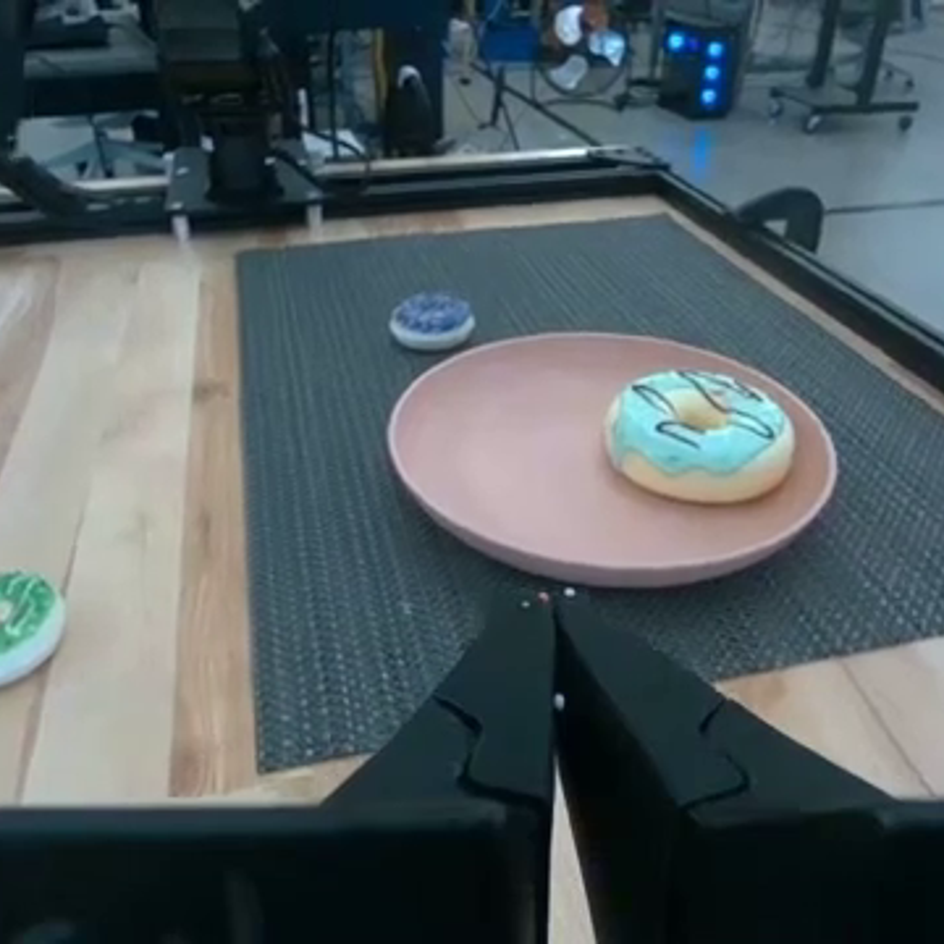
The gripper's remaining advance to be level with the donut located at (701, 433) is 25.0 cm.
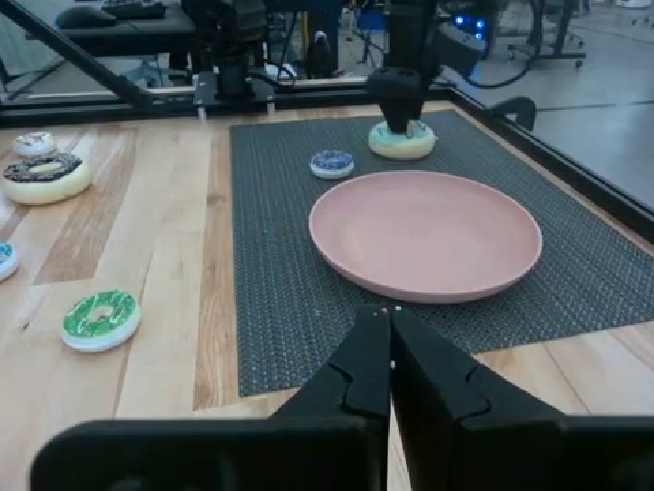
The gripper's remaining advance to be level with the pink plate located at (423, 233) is 28.8 cm.
